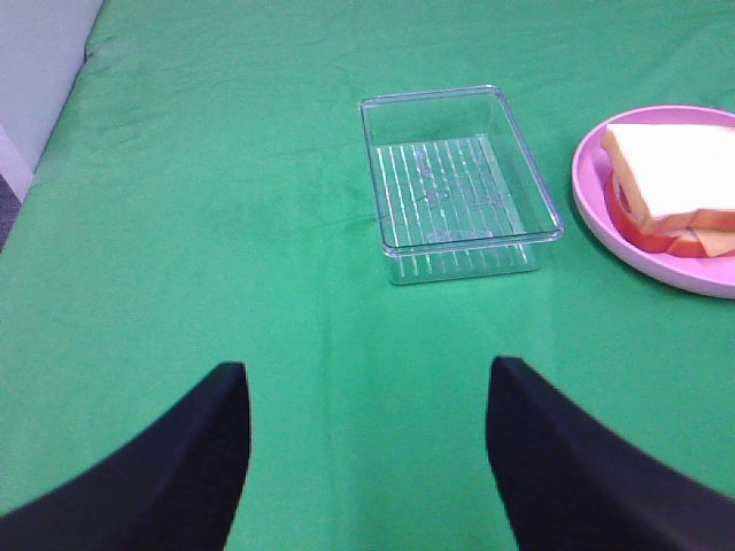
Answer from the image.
(1) Determine how far the end effector tips are from the bread at (674, 169).
Solution: 16.3 in
(2) Is the plate at (705, 276) located on the left relative to the gripper in this image? Return a boolean.
Solution: False
(3) how far forward must the claw go to be level with the plate at (705, 276)
Solution: 11.6 in
